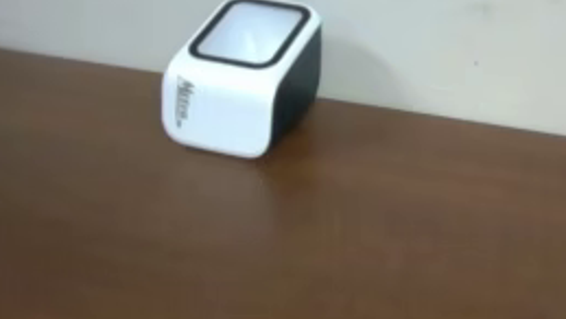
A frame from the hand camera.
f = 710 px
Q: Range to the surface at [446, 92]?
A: roughly 61.4 cm
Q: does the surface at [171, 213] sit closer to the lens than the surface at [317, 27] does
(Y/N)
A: Y
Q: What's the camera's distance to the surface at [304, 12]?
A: roughly 58.4 cm
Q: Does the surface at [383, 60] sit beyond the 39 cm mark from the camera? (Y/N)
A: Y
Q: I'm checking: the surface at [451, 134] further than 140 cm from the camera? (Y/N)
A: N
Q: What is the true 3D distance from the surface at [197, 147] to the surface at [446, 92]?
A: roughly 21.6 cm
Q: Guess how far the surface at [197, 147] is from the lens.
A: roughly 56.5 cm
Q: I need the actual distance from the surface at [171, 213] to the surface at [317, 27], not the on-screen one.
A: roughly 19.3 cm
